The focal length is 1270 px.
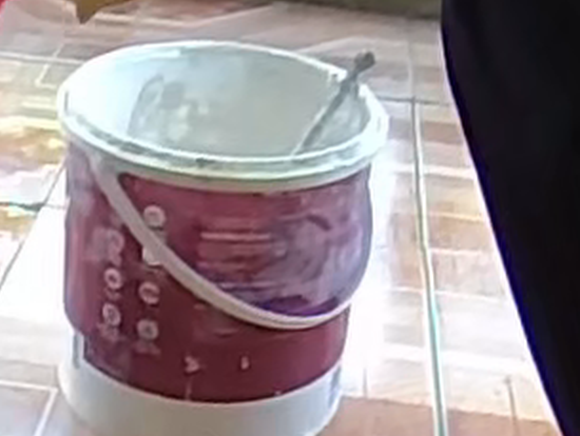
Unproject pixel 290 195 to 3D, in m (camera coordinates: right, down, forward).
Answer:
(0.000, -0.012, 0.662)

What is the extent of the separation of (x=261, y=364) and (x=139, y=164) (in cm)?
13.8

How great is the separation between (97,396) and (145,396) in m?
0.033

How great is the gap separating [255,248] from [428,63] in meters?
0.707

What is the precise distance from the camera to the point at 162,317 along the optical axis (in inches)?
27.19

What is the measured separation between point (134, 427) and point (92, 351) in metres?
0.050

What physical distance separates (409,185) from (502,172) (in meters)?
0.625

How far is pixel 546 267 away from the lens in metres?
0.471

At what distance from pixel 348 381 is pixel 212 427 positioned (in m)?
0.137

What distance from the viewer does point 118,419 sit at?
0.728m

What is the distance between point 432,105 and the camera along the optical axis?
1.253m

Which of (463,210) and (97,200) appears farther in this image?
(463,210)

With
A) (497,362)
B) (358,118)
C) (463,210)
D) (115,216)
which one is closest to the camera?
(115,216)

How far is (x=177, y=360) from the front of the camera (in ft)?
2.295

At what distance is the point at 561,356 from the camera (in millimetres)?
473

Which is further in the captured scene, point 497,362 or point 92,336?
point 497,362

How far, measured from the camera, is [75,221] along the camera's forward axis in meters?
0.707

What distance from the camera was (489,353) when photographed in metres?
0.868

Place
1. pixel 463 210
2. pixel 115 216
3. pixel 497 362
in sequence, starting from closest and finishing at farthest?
pixel 115 216 → pixel 497 362 → pixel 463 210

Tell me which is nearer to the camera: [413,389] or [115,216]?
[115,216]

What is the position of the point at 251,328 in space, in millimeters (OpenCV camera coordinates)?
(-21, 60, 696)

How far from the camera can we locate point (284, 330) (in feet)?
2.316

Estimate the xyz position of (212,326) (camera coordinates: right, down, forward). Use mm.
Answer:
(-42, 59, 690)
